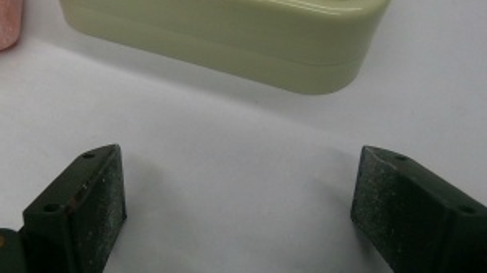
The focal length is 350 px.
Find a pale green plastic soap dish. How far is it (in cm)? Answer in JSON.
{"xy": [274, 24], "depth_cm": 10.7}
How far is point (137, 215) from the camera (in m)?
0.105
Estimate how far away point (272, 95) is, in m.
0.126
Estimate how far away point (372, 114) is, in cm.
12.3
